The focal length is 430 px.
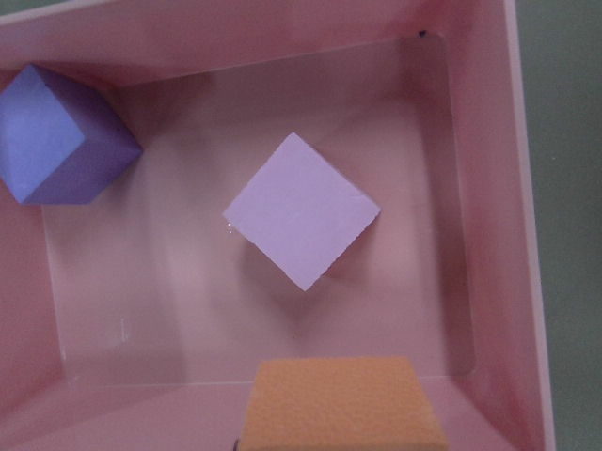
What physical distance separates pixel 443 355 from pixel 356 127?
0.520ft

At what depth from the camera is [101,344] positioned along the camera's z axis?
0.33 m

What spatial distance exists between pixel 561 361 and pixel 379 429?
22.1cm

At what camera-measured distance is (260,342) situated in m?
0.30

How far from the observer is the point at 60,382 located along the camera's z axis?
329 mm

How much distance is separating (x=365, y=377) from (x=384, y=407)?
0.01 metres

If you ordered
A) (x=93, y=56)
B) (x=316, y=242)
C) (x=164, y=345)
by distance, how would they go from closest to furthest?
(x=316, y=242), (x=93, y=56), (x=164, y=345)

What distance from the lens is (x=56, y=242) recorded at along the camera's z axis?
1.070 ft

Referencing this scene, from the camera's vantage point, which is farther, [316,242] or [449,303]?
[449,303]

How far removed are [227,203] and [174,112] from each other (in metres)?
0.07

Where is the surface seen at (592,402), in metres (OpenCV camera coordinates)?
(0.181, 0.111, 0.268)

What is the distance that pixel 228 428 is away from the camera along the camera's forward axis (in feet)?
0.83

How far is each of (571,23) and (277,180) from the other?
19.9 cm

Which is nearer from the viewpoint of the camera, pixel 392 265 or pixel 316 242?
pixel 316 242

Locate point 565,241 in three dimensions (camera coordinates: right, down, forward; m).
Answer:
(0.162, 0.010, 0.264)

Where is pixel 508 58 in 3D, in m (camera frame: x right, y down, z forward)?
(0.083, -0.066, 0.173)

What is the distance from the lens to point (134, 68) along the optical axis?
0.28 meters

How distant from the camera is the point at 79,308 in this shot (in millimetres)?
326

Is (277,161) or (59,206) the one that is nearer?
(277,161)

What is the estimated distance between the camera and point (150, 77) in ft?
0.98

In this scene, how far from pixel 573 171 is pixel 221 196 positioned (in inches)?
8.78

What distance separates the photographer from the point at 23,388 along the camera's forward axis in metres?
0.30

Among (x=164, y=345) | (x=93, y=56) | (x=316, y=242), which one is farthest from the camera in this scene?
(x=164, y=345)
